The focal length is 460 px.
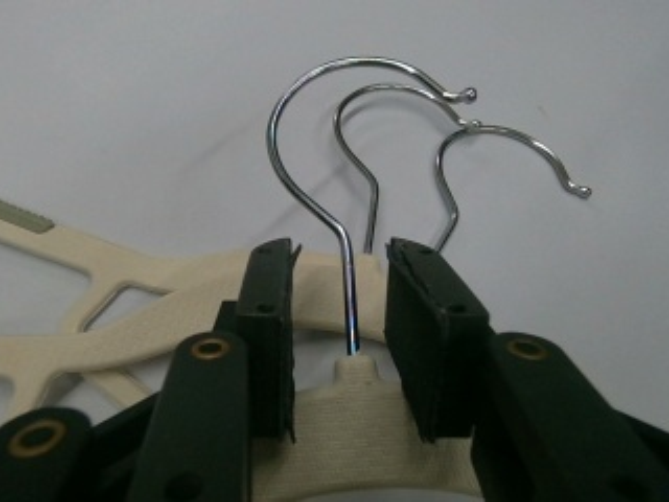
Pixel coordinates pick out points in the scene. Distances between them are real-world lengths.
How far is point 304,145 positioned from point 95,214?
0.241 feet

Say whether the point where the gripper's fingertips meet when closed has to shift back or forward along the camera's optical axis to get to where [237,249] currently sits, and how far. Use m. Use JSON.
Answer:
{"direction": "forward", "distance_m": 0.022}

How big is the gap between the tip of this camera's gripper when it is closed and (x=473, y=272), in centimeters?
5.2

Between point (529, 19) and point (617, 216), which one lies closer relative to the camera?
point (617, 216)

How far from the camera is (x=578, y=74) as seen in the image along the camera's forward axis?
19.8cm

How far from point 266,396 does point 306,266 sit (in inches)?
1.79

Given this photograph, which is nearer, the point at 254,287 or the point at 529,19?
the point at 254,287

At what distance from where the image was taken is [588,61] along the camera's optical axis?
0.20 meters

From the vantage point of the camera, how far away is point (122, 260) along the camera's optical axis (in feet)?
0.42

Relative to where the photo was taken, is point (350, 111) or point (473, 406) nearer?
point (473, 406)

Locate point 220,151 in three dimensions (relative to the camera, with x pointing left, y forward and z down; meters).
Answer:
(0.040, 0.155, -0.035)

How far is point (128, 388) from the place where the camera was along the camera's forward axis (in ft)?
0.37

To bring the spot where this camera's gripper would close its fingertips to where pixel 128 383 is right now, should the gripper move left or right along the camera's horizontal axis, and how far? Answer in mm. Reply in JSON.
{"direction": "left", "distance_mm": 52}

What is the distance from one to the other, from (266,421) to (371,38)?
0.562 feet

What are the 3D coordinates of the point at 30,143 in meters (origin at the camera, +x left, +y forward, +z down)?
(0.105, 0.147, -0.037)

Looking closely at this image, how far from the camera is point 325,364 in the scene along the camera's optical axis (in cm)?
10.4

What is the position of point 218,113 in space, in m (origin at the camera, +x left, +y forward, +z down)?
(0.043, 0.163, -0.050)

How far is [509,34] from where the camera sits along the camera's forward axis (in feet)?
0.68

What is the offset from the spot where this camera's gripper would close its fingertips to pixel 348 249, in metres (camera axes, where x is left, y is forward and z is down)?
(-0.004, 0.005, -0.008)

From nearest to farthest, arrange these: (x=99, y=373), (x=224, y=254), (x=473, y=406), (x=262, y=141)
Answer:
(x=473, y=406), (x=99, y=373), (x=224, y=254), (x=262, y=141)

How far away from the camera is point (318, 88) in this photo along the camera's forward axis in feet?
0.58

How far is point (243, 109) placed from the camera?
0.545 ft

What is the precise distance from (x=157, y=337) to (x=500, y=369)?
0.08 meters

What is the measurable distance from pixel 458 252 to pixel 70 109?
5.70 inches

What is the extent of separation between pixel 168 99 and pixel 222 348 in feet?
0.42

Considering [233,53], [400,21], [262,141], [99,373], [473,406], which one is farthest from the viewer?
[400,21]

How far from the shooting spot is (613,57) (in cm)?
20.6
